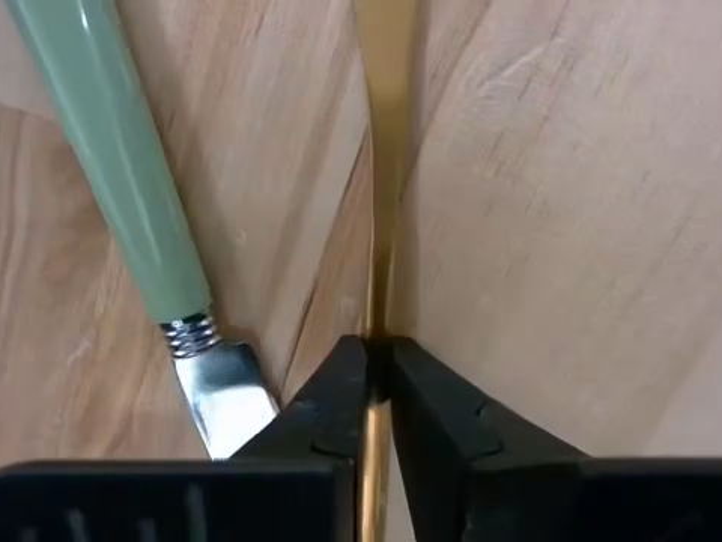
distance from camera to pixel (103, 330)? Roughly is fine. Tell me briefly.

10 cm.

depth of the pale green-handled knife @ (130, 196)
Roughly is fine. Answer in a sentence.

The depth is 9 cm.

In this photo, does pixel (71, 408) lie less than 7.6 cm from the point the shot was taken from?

No.

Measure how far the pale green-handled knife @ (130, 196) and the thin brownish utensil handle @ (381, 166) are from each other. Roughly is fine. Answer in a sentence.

They're about 5 cm apart.

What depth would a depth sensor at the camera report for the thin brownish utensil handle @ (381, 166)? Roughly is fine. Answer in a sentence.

The camera is 10 cm from the thin brownish utensil handle @ (381, 166).

